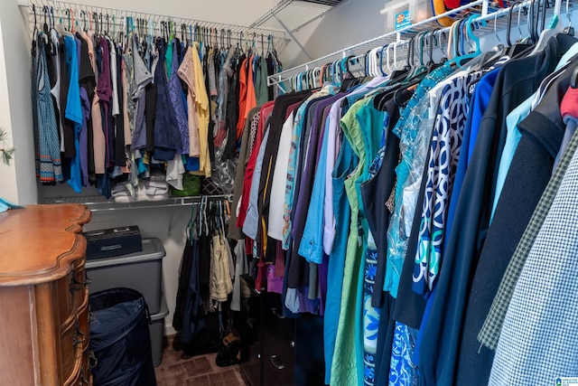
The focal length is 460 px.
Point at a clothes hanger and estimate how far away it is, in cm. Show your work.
Pixel: (473, 37)
Endpoints: (461, 66), (477, 14)
Size in the image = √((477 − 461)² + (66 − 14)²) = 54 px
Real size ≈ 22.0 cm
Distance = focal length × real size / size in the image = 460 × 22.0 / 54 = 187.4 cm
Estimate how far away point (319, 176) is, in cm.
214.5
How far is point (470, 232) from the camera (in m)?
1.473
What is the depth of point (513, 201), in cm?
136.6
